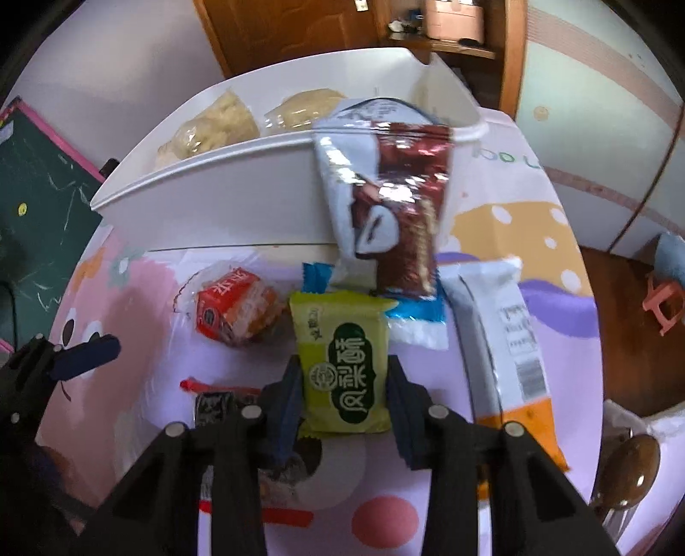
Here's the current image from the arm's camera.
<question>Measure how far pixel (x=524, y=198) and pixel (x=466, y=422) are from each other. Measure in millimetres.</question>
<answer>About 190 millimetres.</answer>
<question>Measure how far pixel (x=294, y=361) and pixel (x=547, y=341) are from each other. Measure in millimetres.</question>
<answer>About 140 millimetres.</answer>
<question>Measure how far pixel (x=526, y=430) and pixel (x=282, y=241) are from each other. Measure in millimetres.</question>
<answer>About 170 millimetres.</answer>
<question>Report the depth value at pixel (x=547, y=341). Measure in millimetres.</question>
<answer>About 117 millimetres.</answer>
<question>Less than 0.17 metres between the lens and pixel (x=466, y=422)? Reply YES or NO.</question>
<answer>YES.</answer>
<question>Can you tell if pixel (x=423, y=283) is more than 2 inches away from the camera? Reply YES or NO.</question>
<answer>YES.</answer>
